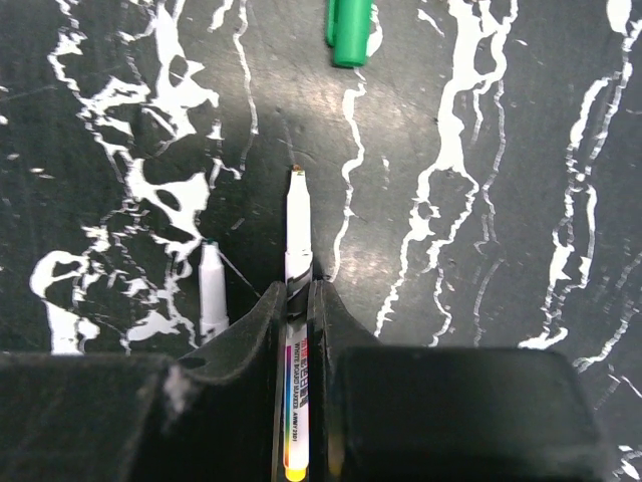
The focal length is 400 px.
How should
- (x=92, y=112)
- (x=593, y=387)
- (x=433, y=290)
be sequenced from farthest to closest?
(x=593, y=387) → (x=433, y=290) → (x=92, y=112)

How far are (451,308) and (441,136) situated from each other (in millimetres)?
70

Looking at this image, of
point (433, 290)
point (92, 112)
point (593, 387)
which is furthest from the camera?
point (593, 387)

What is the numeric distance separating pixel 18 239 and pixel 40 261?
0.010 meters

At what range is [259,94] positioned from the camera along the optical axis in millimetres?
133

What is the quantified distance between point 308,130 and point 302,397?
0.101 meters

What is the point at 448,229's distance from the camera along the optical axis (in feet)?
0.507

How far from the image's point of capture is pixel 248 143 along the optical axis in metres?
0.137

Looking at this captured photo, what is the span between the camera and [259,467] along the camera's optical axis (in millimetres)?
75

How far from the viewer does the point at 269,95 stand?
0.134m

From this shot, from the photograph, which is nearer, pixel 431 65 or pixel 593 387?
pixel 431 65

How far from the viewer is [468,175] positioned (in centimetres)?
15.0

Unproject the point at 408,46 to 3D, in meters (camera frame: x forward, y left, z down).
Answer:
(0.135, -0.030, -0.068)

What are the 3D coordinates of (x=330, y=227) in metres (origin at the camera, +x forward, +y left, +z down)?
(0.149, -0.003, -0.006)

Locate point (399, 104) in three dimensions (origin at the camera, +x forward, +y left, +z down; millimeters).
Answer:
(140, -28, -50)

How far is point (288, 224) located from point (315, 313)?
43 mm

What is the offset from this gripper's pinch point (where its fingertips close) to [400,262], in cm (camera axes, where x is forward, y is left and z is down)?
(0.7, -3.9, -1.0)

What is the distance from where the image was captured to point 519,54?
0.140m

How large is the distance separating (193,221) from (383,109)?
0.258ft

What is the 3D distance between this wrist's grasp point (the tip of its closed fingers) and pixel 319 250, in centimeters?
1.6

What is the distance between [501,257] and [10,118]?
18.3cm

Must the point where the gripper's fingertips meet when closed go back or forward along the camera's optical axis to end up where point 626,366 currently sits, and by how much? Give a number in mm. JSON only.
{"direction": "forward", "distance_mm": 35}

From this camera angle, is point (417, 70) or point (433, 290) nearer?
point (417, 70)

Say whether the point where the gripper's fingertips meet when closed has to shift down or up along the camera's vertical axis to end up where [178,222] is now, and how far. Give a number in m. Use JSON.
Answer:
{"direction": "up", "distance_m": 0.025}

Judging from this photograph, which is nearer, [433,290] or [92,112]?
[92,112]

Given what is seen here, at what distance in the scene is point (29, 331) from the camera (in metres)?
0.144

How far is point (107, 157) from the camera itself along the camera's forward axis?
13.2 cm
